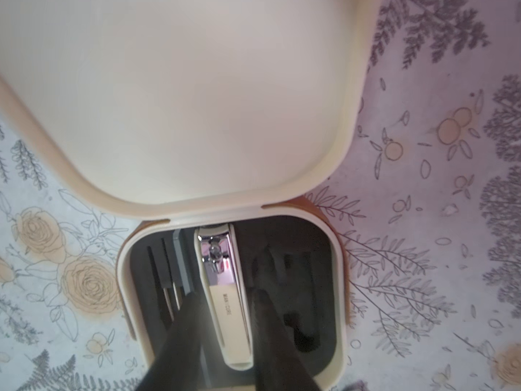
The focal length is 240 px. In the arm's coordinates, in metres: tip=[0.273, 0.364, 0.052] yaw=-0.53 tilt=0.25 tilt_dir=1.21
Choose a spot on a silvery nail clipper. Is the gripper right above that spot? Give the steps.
Silvery nail clipper: pixel (222, 287)
Going straight down, the gripper lands at: (228, 272)
Gap right in the picture ≈ -0.004 m
Gap up in the picture ≈ -0.008 m
Picture right, in the arm's axes = (cos(yaw), sin(yaw)) = (cos(-0.53), sin(-0.53)) = (0.863, -0.506)
Picture up, in the arm's axes = (-sin(yaw), cos(yaw)) = (0.506, 0.863)
Move = gap right × picture right + gap up × picture up = -0.004 × (0.863, -0.506) + (-0.008) × (0.506, 0.863) = (-0.008, -0.005) m
New position = tip + move = (0.273, 0.364) + (-0.008, -0.005) = (0.265, 0.359) m
Length of the move = √((-0.008)² + (-0.005)²) = 0.009 m
Lined up (within 0.02 m)? 0.009 < 0.02, so yes
